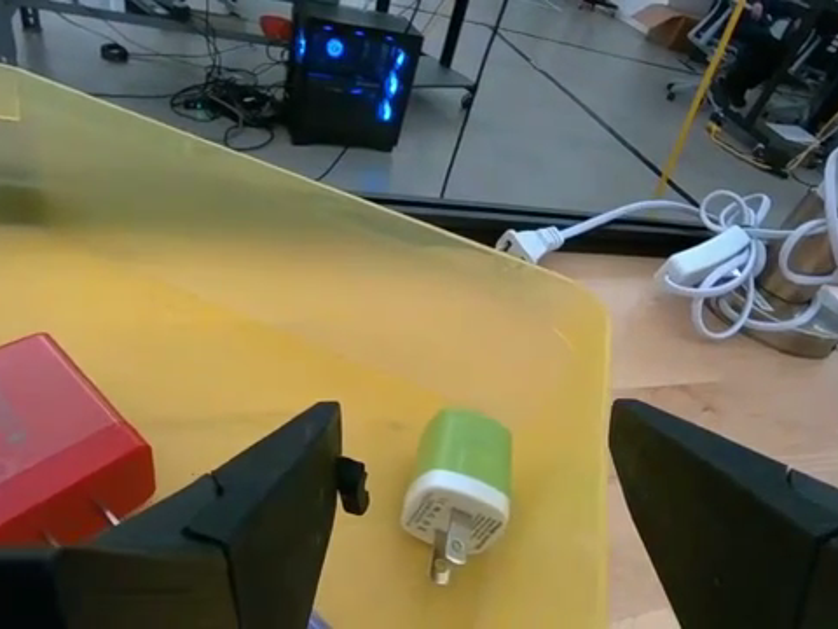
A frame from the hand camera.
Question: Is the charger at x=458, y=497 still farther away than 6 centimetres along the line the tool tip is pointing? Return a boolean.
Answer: false

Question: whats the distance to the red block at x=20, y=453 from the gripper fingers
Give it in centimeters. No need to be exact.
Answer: Around 11 centimetres to the red block at x=20, y=453.

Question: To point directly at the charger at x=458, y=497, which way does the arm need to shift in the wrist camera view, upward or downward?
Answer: In the picture, down.

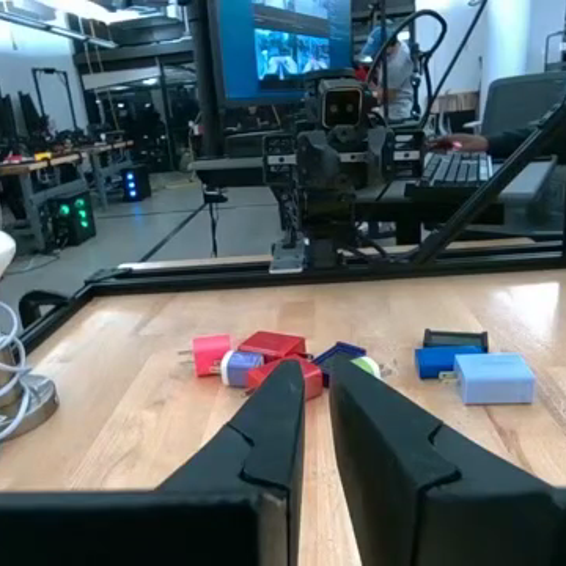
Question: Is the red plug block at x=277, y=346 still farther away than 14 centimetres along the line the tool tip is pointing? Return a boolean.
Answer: true

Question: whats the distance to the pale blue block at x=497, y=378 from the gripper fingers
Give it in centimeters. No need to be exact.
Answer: Around 36 centimetres to the pale blue block at x=497, y=378.

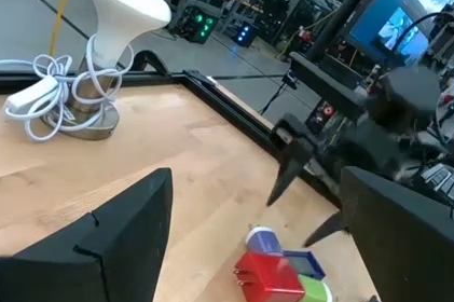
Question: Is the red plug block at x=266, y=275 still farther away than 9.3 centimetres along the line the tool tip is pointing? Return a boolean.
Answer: true

